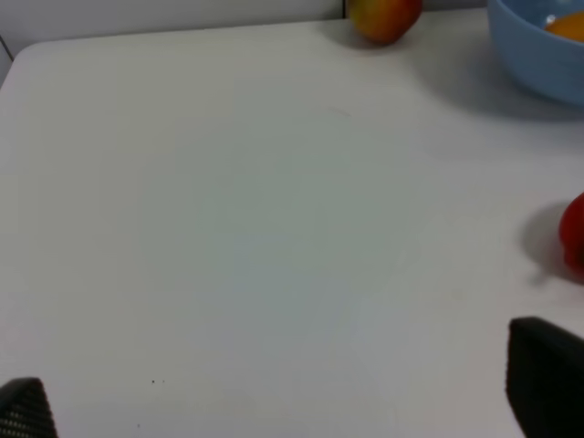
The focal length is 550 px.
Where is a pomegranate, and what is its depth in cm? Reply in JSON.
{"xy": [383, 16], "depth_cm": 55.0}
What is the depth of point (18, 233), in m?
0.447
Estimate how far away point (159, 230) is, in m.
0.440
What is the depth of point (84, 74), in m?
0.586
